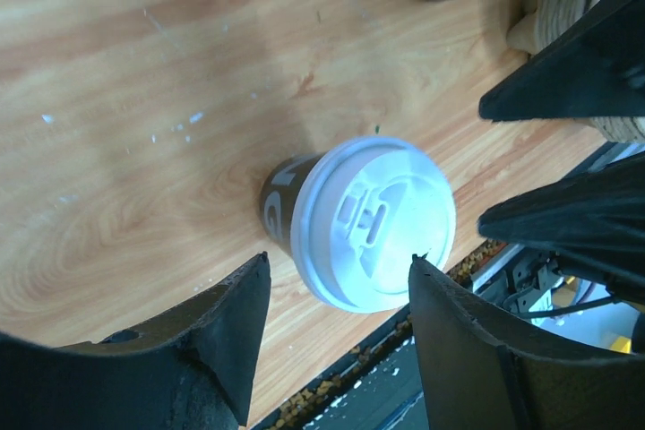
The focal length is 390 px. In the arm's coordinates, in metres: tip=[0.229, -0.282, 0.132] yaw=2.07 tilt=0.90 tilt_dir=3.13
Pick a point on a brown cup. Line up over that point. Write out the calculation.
Brown cup: at (281, 185)
Going straight down, the gripper lands at: (313, 253)
Error right in the image ≈ 0.012 m (as if seen from straight overhead; perspective puts the point's pixel left of the landing spot)
Error up in the image ≈ 0.026 m
Image right, in the arm's axes = (cos(yaw), sin(yaw)) = (cos(2.07), sin(2.07)) = (-0.479, 0.878)
Image up, in the arm's axes = (-sin(yaw), cos(yaw)) = (-0.878, -0.479)
Move = error right × image right + error up × image up = 0.012 × (-0.479, 0.878) + 0.026 × (-0.878, -0.479) = (-0.029, -0.002) m
New position = tip + move = (0.229, -0.282) + (-0.029, -0.002) = (0.200, -0.284) m
Distance to move = √((-0.029)² + (-0.002)²) = 0.029 m
Lined up before the move (within 0.02 m)? 0.029 ≥ 0.02, so no
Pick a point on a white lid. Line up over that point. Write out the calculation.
White lid: at (374, 208)
Going straight down, the gripper lands at: (313, 253)
Error right in the image ≈ 0.026 m
Error up in the image ≈ 0.019 m
Image right, in the arm's axes = (cos(yaw), sin(yaw)) = (cos(2.07), sin(2.07)) = (-0.479, 0.878)
Image up, in the arm's axes = (-sin(yaw), cos(yaw)) = (-0.878, -0.479)
Move = error right × image right + error up × image up = 0.026 × (-0.479, 0.878) + 0.019 × (-0.878, -0.479) = (-0.029, 0.014) m
New position = tip + move = (0.229, -0.282) + (-0.029, 0.014) = (0.200, -0.268) m
Distance to move = √((-0.029)² + 0.014²) = 0.032 m
Lined up before the move (within 0.02 m)? 0.032 ≥ 0.02, so no
